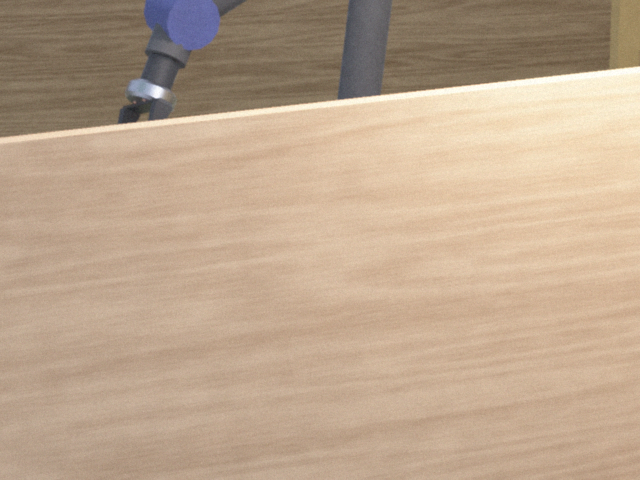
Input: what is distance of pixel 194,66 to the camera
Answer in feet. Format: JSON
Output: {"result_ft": 20.4}
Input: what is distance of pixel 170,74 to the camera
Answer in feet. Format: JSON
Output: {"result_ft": 9.4}
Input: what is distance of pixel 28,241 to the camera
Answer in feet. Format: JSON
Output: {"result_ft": 6.8}
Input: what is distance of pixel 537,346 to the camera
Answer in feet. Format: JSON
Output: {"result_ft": 7.6}
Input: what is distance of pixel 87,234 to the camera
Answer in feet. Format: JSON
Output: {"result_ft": 6.9}
